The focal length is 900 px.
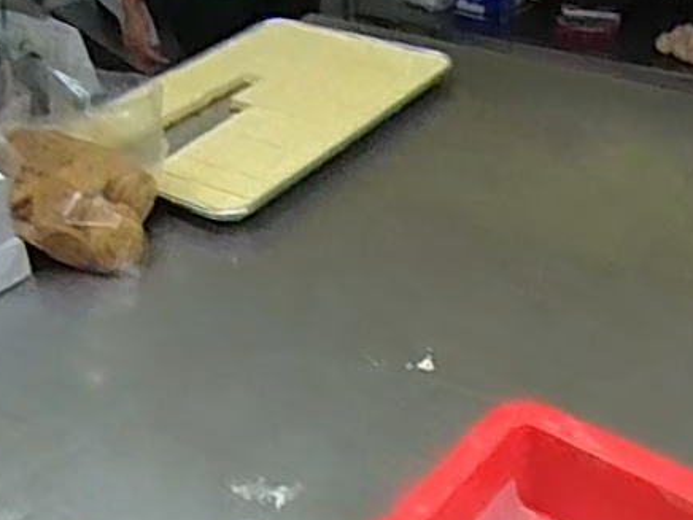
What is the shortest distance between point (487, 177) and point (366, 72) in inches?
12.20

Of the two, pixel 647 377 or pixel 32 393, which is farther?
pixel 32 393

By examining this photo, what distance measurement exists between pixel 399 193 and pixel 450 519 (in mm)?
496

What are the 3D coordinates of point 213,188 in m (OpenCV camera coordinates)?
(-0.141, -0.076, 0.968)

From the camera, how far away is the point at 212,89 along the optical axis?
1.208 m

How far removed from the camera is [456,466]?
1.759 feet

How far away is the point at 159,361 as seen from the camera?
0.777 meters

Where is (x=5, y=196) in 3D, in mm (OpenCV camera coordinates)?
(-322, -60, 862)

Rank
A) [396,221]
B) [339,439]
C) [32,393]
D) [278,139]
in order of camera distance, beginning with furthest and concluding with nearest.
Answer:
[278,139] → [396,221] → [32,393] → [339,439]

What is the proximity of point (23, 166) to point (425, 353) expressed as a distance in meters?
0.449

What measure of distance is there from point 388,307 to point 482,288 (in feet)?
0.284

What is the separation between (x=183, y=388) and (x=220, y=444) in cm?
7.9

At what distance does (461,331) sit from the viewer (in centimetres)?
76.6

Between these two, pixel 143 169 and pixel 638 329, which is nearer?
pixel 638 329

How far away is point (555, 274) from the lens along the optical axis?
809 millimetres

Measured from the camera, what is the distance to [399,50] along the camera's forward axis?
4.058 feet

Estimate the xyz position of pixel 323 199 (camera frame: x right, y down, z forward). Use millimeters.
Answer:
(-24, -65, 978)

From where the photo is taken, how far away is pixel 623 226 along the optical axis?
0.877 m

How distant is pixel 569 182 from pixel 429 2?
1526 mm

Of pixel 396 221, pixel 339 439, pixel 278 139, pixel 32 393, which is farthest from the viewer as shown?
pixel 278 139

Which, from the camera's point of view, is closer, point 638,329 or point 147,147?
point 638,329

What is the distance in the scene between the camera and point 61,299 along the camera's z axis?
86.7 cm

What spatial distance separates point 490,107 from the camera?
1.106 m
